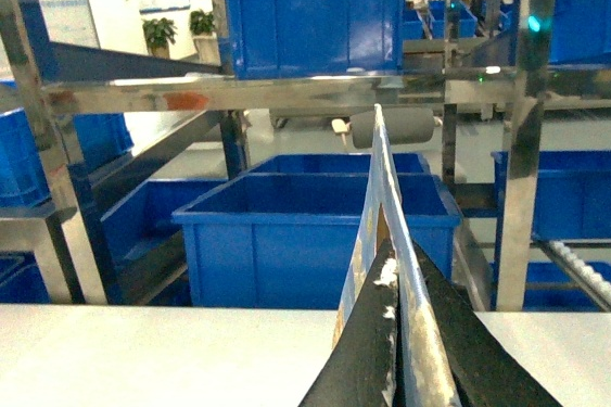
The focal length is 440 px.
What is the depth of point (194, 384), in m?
0.54
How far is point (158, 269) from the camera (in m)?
0.90
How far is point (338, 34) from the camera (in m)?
0.81
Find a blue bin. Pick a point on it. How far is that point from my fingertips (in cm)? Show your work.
Where the fingertips would meet: at (395, 253), depth ≈ 10.0 cm
Blue bin: at (305, 27), depth ≈ 80.9 cm
Forward = object depth - fingertip depth = 80.9 - 10.0 = 70.9 cm
Right of the fingertips ≈ -10.6 cm
Down from the fingertips ≈ -25.8 cm
Distance = √(forward² + right² + down²) = √(70.9² + (-10.6)² + (-25.8)²) = 76.2 cm
